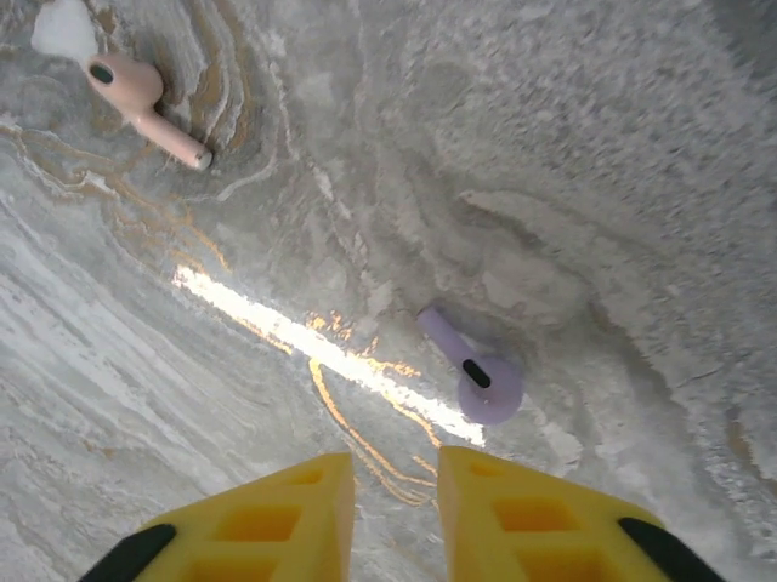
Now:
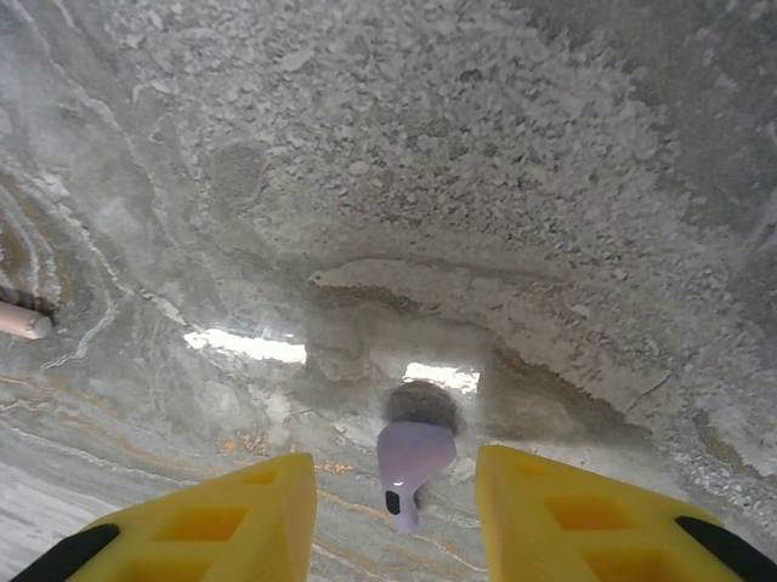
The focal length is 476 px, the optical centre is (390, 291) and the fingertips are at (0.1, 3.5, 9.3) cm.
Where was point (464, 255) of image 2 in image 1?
[598, 214]
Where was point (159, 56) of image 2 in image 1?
out of view
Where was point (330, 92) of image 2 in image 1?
[549, 47]
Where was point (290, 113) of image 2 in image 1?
[509, 52]
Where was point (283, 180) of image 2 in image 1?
[478, 104]
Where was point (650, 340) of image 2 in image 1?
[718, 332]
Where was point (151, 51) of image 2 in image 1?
out of view
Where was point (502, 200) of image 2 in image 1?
[647, 179]
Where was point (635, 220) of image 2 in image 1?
[745, 228]
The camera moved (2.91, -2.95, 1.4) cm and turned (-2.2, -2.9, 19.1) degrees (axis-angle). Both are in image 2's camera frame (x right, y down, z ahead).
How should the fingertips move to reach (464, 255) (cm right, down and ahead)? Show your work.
Match in image 1: (598, 214)
Lens distortion: small
With the camera's turn undone = (598, 214) rotated by (2.2, 2.9, -19.1) degrees = (588, 123)
Parallax in y = 123 - 255 = -132 px
Pixels from centre = 123 - 291 = -168 px
Depth = (focal length × move down - pixels from centre × move ahead) / parallax = (476 × (-2.95) - (-168) × 1.4) / (-132) = (-1404.2 - (-235.2)) / (-132) = -1169 / (-132) = 8.9 cm
Right of the camera = (x - centre x) × depth / focal length = (464 - 390) × 8.9 / 476 = 1.4 cm
Down from the camera = (y - centre y) × depth / focal length = (255 - 291) × 8.9 / 476 = -0.7 cm
Offset = (right, down, depth) - fingertips = (1.4, -0.7, 8.9) - (0.1, 3.5, 9.3) = (1.3, -4.2, -0.4) cm
Between the fingers? no
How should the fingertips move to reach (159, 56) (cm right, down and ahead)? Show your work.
Match in image 1: out of view, so can't triangulate
Depth by eye ≈ 8.3 cm
Right of the camera = (x - centre x) × depth / focal length = (159 - 390) × 8.3 / 476 = -4.0 cm
Down from the camera = (y - centre y) × depth / focal length = (56 - 291) × 8.3 / 476 = -4.1 cm
Offset = (right, down, depth) - fingertips = (-4.0, -4.1, 8.3) - (0.1, 3.5, 9.3) = (-4.1, -7.6, -1.0) cm
Between the fingers? no
